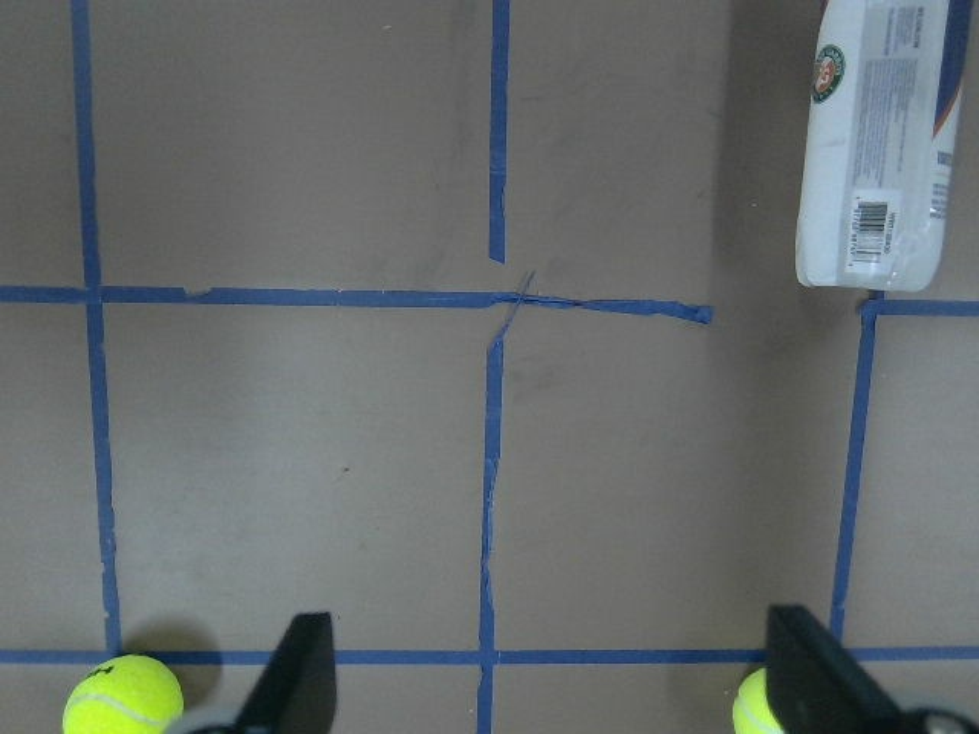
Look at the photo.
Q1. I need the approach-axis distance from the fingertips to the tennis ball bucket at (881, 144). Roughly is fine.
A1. about 0.23m

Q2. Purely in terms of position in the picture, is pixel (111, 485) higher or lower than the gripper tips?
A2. higher

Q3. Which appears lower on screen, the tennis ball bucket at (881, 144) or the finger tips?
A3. the finger tips

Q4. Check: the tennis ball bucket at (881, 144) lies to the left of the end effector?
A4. no

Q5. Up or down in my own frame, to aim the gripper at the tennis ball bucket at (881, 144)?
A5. up

